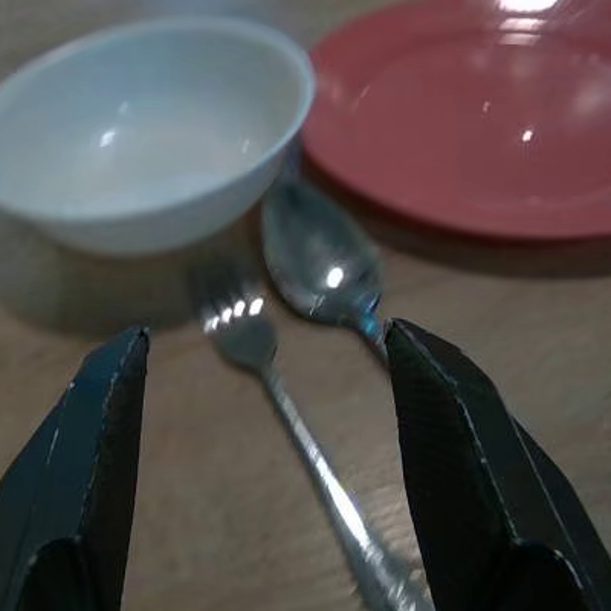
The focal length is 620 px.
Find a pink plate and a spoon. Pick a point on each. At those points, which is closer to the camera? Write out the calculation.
Pink plate: pixel (472, 127), depth ≈ 29.8 cm
Spoon: pixel (323, 260), depth ≈ 24.2 cm
Comparison: 24.2 < 29.8
Answer: spoon
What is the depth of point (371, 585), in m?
0.170
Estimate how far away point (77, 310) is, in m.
0.256
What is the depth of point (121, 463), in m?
0.085
